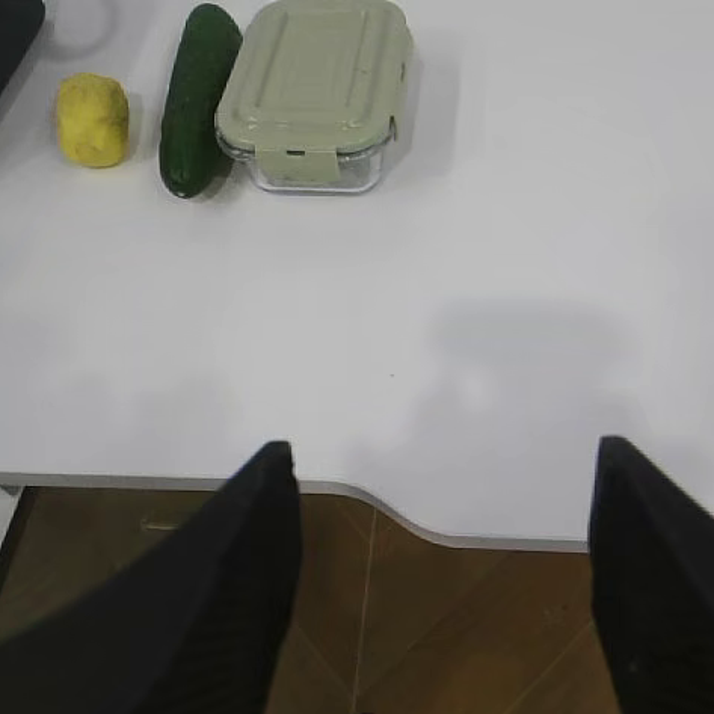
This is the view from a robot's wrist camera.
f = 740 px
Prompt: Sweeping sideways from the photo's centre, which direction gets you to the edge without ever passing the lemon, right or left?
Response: right

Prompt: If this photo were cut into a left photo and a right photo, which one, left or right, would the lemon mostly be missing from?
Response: right

